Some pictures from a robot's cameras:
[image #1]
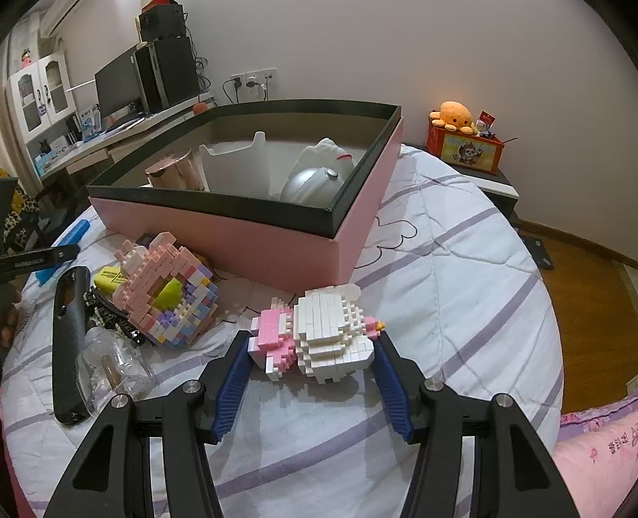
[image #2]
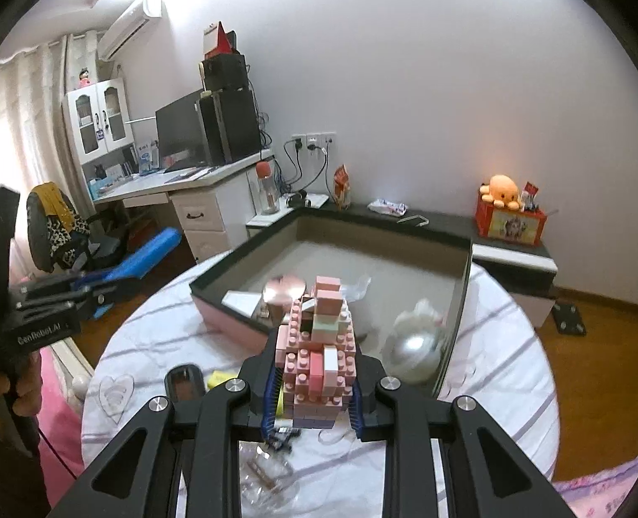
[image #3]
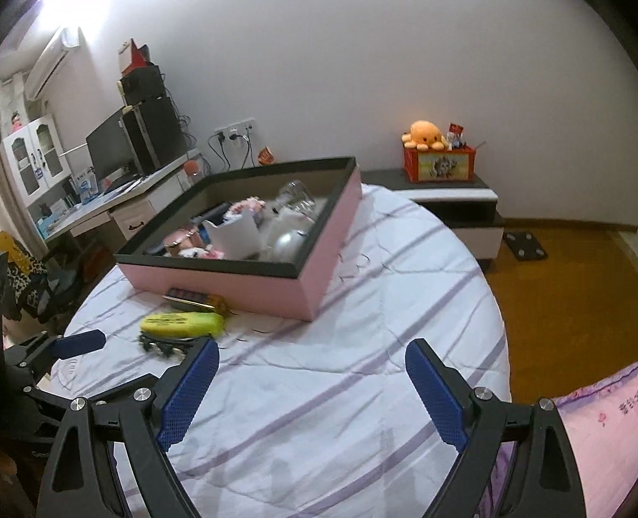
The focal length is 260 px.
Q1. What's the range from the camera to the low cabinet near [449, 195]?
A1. 95.3cm

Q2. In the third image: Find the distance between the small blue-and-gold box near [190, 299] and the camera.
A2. 22.6cm

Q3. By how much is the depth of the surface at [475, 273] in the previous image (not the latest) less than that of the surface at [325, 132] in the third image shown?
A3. 87.2cm

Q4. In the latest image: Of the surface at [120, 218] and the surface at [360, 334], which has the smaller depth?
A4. the surface at [360, 334]

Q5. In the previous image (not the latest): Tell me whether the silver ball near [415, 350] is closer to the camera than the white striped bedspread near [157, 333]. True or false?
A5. true

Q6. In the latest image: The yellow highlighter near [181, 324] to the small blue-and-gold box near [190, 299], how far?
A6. 2.8cm

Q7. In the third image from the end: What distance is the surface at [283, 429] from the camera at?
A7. 8.9cm

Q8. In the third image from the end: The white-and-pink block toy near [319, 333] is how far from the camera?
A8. 9.4cm

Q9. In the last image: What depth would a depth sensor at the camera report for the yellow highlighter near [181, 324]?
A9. 20.7cm

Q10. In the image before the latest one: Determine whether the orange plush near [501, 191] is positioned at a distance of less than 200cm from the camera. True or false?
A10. true

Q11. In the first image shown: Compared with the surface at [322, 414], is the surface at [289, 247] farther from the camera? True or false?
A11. true

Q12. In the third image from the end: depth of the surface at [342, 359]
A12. 9.2cm

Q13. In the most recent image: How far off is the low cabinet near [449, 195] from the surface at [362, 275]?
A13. 92.4cm

